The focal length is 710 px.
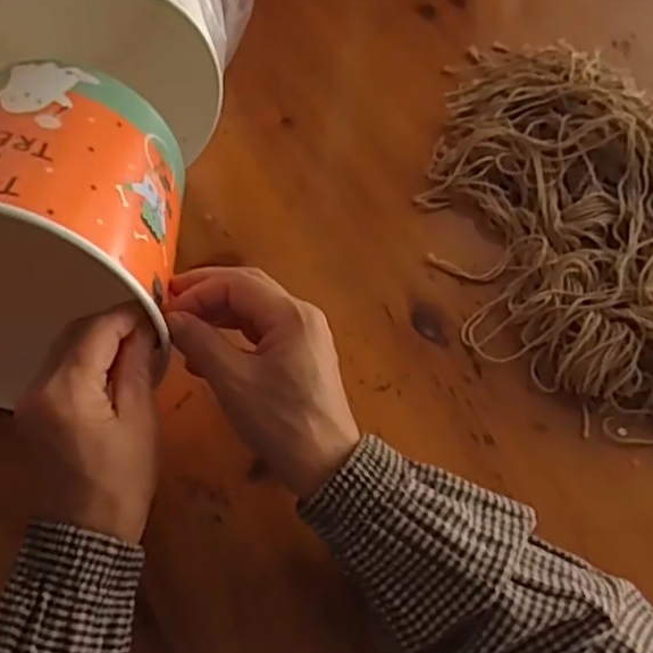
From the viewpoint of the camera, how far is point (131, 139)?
1.238 feet

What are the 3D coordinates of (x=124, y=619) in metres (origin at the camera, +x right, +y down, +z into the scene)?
(-0.092, 0.132, 0.304)

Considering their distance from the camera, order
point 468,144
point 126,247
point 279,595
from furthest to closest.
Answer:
point 468,144 → point 279,595 → point 126,247

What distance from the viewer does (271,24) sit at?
62.6 cm

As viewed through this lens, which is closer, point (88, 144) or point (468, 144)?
point (88, 144)

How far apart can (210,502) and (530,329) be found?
228mm

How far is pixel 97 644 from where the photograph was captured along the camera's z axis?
0.956 feet

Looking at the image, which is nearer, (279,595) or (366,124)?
(279,595)

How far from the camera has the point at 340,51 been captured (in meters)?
0.618

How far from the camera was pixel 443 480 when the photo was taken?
0.341m

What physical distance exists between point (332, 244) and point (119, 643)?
0.301 meters

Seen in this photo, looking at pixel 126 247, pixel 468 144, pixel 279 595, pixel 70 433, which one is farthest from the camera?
pixel 468 144

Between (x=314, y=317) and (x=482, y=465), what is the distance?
6.20 inches

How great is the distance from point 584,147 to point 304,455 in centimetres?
33.2

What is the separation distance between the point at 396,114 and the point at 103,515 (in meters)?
0.398

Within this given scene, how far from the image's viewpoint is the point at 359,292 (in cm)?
48.6

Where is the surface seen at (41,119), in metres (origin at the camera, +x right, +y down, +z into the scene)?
(-0.140, -0.099, 0.348)

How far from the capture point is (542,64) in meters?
0.593

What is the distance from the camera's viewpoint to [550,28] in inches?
32.59

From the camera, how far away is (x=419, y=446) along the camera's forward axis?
0.427m

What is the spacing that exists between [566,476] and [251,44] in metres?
0.416

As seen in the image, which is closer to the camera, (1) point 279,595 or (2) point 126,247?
(2) point 126,247

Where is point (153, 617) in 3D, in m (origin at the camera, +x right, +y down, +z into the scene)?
(-0.091, 0.152, 0.354)
